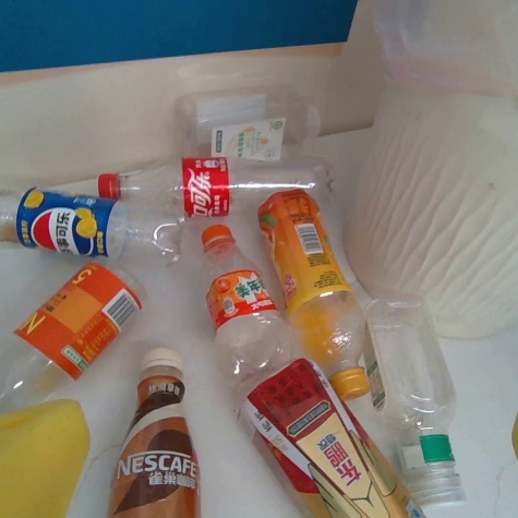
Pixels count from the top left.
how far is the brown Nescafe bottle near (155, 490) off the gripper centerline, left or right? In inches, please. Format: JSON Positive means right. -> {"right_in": -3}
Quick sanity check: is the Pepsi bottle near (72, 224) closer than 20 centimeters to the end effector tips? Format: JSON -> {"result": false}
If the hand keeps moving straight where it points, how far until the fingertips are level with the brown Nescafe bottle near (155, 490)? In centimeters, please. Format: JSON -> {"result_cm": 10}
